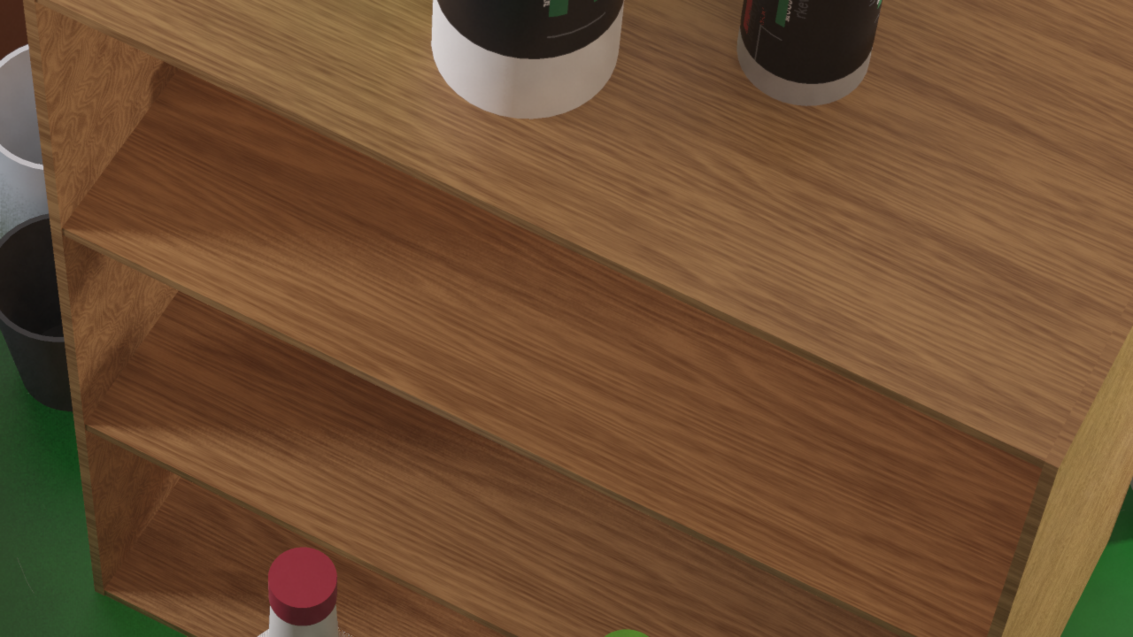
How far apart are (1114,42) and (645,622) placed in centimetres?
39.3

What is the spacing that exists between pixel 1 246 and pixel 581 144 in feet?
1.836

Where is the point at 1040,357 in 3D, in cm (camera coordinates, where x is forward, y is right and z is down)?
(138.6, 18.3, 1.5)

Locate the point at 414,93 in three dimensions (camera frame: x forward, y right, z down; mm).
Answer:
(1437, -61, -90)

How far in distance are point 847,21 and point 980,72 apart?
8.3 cm

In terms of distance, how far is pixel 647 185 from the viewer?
4.657 feet

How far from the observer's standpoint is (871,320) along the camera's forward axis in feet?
4.563

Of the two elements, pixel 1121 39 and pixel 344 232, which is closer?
pixel 1121 39

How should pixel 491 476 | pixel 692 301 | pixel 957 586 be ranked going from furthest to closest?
pixel 491 476 > pixel 957 586 > pixel 692 301

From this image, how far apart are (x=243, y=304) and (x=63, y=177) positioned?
0.097m

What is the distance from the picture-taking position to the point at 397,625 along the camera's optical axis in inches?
74.17

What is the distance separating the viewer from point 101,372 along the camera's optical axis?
1.732m

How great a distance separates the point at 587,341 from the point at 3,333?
0.443 m

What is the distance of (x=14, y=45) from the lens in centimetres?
251.7

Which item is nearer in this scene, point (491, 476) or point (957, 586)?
point (957, 586)

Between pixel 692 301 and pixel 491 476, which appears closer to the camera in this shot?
pixel 692 301

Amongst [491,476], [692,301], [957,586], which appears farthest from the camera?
[491,476]

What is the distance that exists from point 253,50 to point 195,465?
343mm

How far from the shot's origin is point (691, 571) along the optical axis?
171.6 cm

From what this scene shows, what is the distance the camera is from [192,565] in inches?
74.66

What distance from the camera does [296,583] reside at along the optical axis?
1561mm

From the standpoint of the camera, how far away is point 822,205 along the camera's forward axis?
1419 mm

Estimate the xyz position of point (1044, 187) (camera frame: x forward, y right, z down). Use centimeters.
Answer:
(142.9, 19.1, -5.2)
